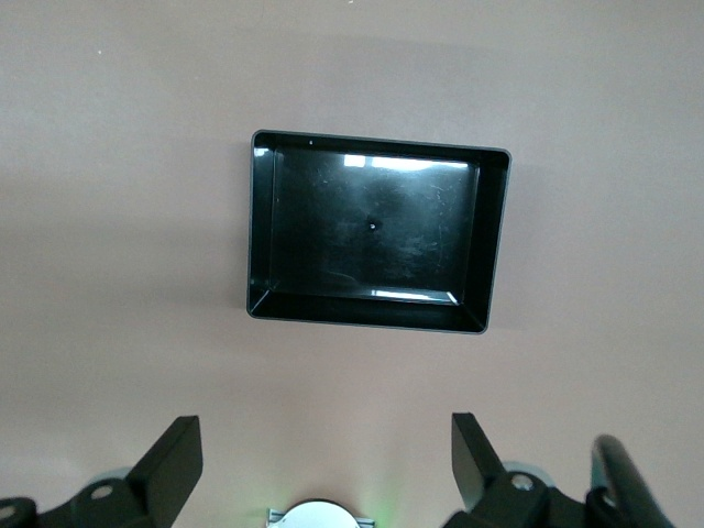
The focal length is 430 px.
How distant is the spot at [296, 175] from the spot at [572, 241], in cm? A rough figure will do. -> 43cm.
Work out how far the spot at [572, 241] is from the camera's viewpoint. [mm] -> 640mm.
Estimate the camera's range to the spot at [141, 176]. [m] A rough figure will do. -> 0.63m.
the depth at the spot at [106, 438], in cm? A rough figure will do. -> 73cm.
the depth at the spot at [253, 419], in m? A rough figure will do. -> 0.71m.
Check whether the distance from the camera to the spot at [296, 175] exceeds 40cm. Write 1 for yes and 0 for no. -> 1
